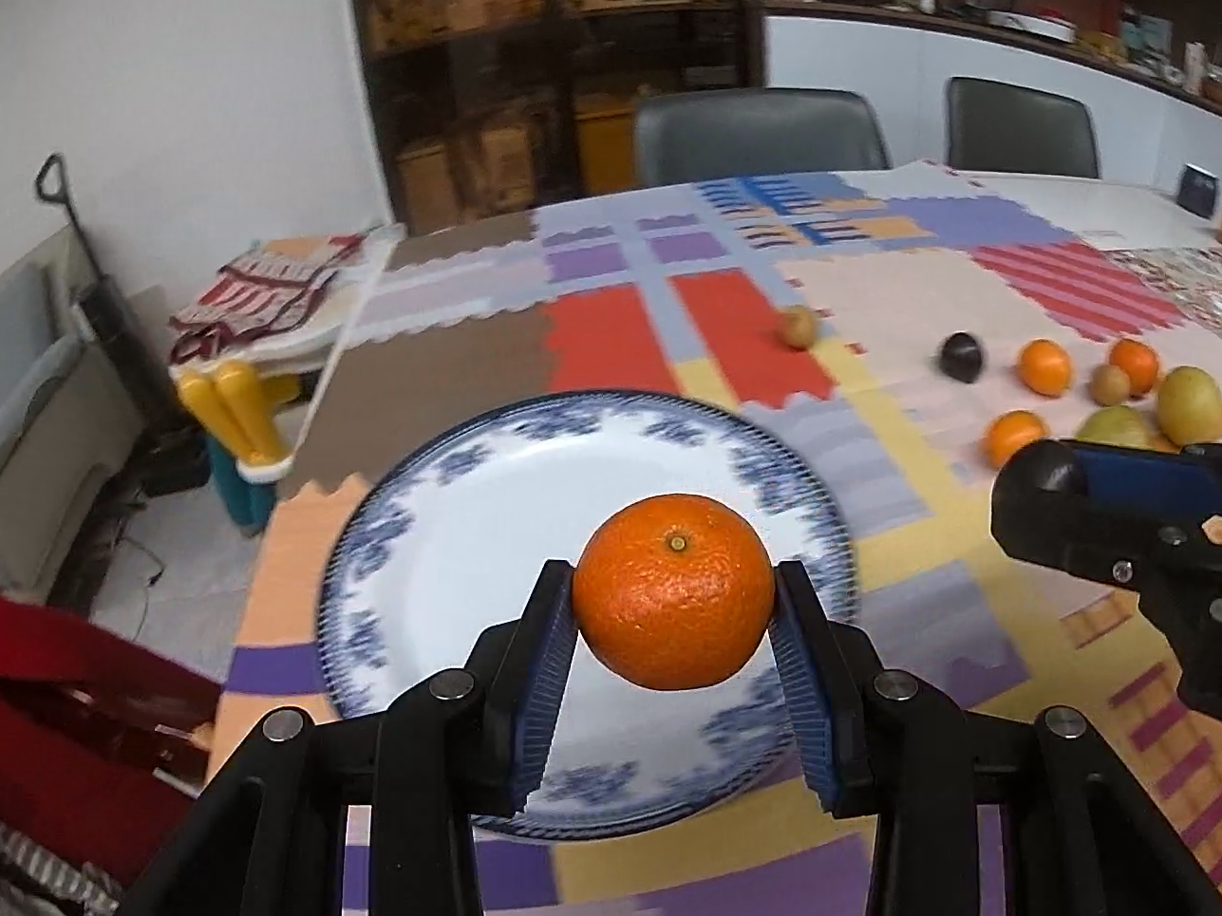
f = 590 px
Prompt: Would getting the blue-and-white plate @ column 443, row 551 to the orange @ column 676, row 577 involve moving it closer to the camera or farther from the camera?
Response: closer

Prompt: Based on the image, is the orange @ column 676, row 577 more than 2 centimeters across?
Response: Yes.

Prompt: Imagine someone sliding the orange @ column 676, row 577 over to the blue-and-white plate @ column 443, row 551. Right or left, in the image?
Response: left

